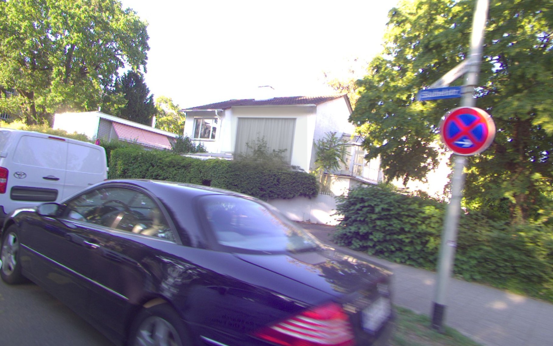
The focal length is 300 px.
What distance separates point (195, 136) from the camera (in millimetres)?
22977

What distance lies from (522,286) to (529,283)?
0.20m

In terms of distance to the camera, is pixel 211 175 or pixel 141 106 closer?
pixel 211 175

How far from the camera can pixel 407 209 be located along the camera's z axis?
28.1 feet

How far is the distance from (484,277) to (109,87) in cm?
4674

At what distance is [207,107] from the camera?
2285cm

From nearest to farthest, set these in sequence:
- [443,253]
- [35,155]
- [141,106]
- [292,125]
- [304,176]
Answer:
[35,155], [443,253], [304,176], [292,125], [141,106]

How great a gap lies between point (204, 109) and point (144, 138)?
1632 centimetres

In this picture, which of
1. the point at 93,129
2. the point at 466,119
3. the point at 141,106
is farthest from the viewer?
the point at 141,106

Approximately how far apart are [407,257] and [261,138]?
13.2m

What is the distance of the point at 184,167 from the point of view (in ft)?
49.8

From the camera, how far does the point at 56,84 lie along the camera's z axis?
34641 millimetres

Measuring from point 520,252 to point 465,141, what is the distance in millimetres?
4961

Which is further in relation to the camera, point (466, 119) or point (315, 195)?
point (315, 195)

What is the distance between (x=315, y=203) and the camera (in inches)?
608

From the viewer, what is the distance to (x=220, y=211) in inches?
128

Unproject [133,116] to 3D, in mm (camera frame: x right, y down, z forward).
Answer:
(-20719, -7860, 44411)

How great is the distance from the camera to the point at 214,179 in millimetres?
13470

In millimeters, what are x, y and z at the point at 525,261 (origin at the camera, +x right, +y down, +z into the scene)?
(5587, 1920, 6546)

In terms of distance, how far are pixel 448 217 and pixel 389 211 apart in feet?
5.01

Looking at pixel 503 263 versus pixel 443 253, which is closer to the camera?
pixel 503 263

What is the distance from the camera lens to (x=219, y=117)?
2005 cm

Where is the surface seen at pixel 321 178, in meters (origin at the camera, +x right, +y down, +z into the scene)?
(2.77, 0.32, 18.47)
